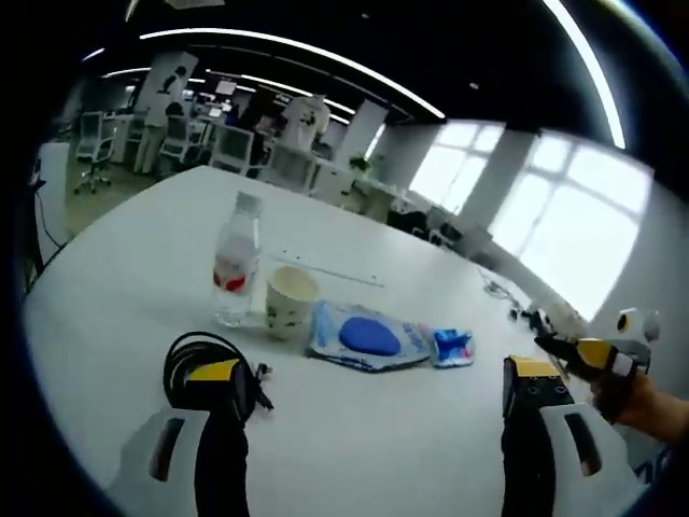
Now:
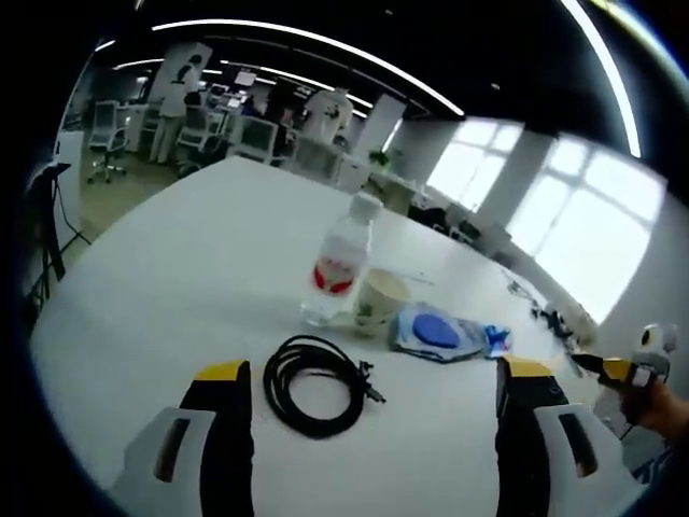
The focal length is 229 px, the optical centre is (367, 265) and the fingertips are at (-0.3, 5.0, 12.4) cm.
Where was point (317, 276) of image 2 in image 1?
[214, 274]
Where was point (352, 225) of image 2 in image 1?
[239, 220]
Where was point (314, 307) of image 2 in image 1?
[220, 306]
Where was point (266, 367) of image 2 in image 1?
[165, 367]
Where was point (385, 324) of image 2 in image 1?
[299, 327]
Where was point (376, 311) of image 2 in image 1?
[279, 312]
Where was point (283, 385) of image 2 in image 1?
[173, 385]
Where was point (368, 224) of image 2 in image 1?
[257, 217]
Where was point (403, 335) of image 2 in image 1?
[321, 339]
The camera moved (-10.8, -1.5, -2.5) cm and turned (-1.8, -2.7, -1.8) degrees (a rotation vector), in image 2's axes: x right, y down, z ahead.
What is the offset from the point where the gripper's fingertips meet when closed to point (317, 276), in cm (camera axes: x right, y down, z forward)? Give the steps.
Same point in image 1: (214, 274)
Lens distortion: too large to triangulate
Estimated depth ≈ 25.4 cm
Right of the camera ≈ -5.7 cm
Down from the camera ≈ 1.2 cm
From the fingertips = (right, down, depth) - fingertips = (-5.7, 1.2, 25.4) - (-0.3, 5.0, 12.4) = (-5.4, -3.8, 13.0) cm
Between the fingers? no
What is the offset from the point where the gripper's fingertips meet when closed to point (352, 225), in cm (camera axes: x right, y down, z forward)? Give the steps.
Same point in image 1: (239, 220)
Lens distortion: too large to triangulate
Estimated depth ≈ 23.6 cm
Right of the camera = (x - centre x) * depth / focal length = (352 - 367) * 23.6 / 229 = -1.5 cm
Down from the camera = (y - centre y) * depth / focal length = (225 - 265) * 23.6 / 229 = -4.1 cm
From the fingertips = (right, down, depth) - fingertips = (-1.5, -4.1, 23.6) - (-0.3, 5.0, 12.4) = (-1.2, -9.1, 11.2) cm
Between the fingers? no
